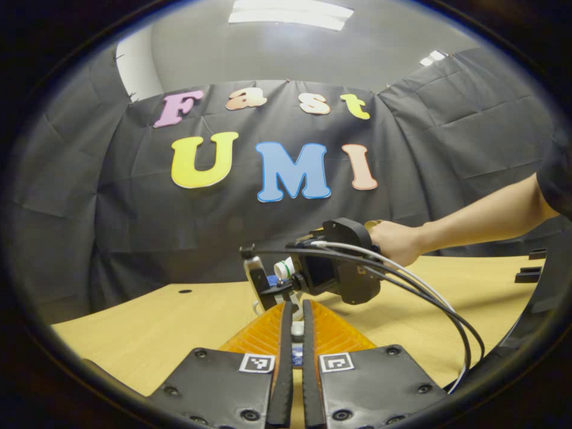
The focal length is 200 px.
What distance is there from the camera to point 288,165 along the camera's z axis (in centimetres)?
92.7

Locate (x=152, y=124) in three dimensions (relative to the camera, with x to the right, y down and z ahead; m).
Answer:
(-0.871, -0.657, 0.868)

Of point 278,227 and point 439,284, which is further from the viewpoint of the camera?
point 278,227

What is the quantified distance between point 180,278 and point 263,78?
157.2 cm

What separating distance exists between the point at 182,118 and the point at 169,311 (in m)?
1.138

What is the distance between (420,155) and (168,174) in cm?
137.5

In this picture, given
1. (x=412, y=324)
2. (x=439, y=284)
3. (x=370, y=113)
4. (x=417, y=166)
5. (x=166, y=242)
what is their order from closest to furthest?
(x=412, y=324)
(x=439, y=284)
(x=166, y=242)
(x=417, y=166)
(x=370, y=113)

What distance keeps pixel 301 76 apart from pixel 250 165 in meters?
0.997

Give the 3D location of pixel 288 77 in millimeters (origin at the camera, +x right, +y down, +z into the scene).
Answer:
(-1, -1187, 1101)

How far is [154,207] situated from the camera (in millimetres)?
799

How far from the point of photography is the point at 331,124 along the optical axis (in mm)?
1015

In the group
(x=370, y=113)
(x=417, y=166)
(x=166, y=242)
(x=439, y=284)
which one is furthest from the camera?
(x=370, y=113)

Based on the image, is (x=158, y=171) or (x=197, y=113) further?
(x=197, y=113)

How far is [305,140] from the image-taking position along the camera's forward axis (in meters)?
0.972

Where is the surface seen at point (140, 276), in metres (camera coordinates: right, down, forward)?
(-0.769, 0.355, 0.737)

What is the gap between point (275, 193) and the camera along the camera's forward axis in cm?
89.7

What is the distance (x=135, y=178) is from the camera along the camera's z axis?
79.2 cm

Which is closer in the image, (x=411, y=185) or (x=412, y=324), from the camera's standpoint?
(x=412, y=324)

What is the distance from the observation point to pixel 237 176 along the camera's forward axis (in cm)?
88.7

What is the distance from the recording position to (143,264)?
29.58 inches

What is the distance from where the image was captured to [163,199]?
0.813 meters

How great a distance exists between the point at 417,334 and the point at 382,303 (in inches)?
6.89

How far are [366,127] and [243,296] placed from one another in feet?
4.108
